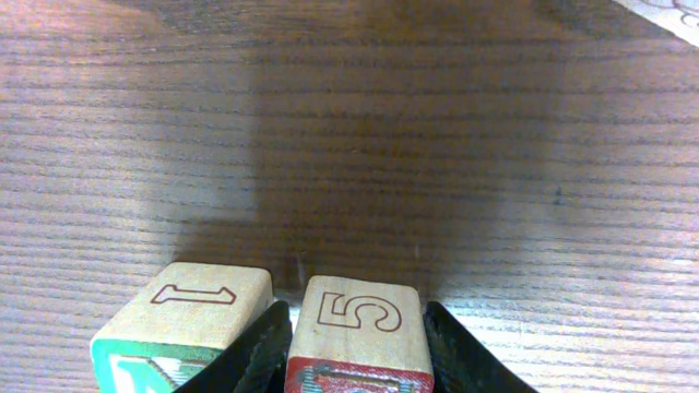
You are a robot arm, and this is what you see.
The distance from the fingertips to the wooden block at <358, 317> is 0.013m.
